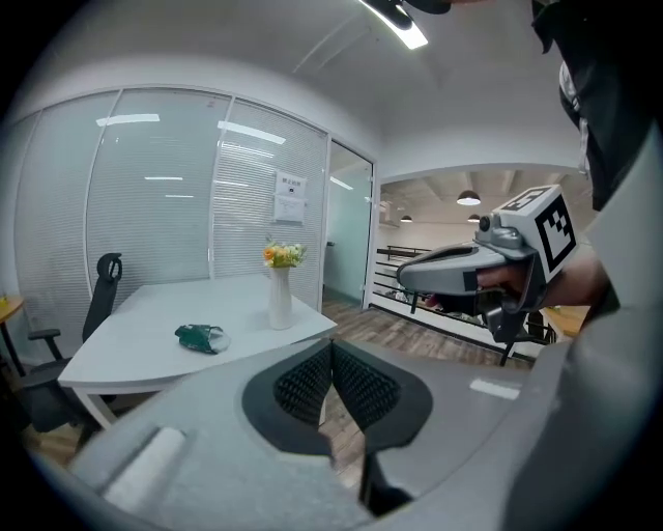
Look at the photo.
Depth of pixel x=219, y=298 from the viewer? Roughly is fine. I'd say 77 cm.
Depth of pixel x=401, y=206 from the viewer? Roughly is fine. I'd say 342 cm.
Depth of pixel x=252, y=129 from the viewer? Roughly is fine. I'd say 107 cm.
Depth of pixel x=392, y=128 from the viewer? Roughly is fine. I'd say 201 cm.
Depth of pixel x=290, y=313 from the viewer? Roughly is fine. I'd say 57 cm.
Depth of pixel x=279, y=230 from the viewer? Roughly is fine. I'd say 143 cm.
